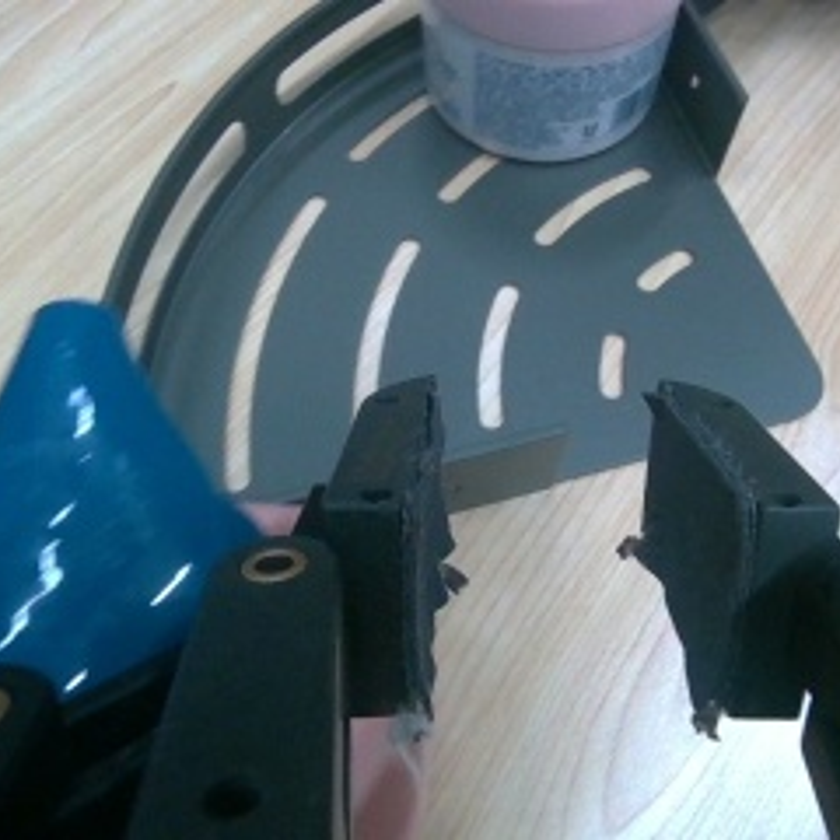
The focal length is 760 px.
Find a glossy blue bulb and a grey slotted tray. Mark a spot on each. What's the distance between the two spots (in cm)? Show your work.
Glossy blue bulb: pixel (82, 530), depth ≈ 8.4 cm
Grey slotted tray: pixel (705, 330), depth ≈ 26.1 cm
Gap in the image plane ≈ 13.0 cm
Depth gap = 26.1 - 8.4 = 17.7 cm
Straight-line distance = sqrt(gap in the image plane^2 + depth gap^2) = sqrt(13.0^2 + 17.7^2) = 22.0 cm
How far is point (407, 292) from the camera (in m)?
0.27
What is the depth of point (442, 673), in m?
0.21
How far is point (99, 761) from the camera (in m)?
0.06
